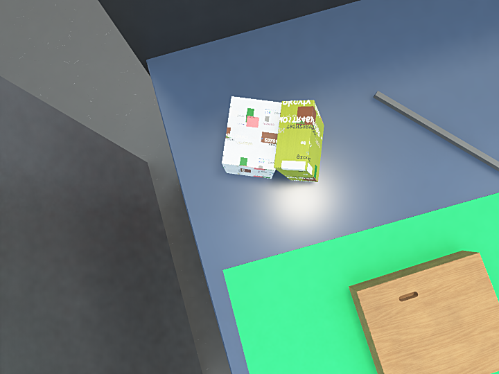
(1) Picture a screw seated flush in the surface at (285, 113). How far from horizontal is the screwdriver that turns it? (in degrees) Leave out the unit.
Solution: 68
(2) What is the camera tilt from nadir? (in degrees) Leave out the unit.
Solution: 7
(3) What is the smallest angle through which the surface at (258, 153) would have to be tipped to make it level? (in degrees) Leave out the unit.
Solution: 0
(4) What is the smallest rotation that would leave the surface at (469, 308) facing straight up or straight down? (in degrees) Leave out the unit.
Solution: 0
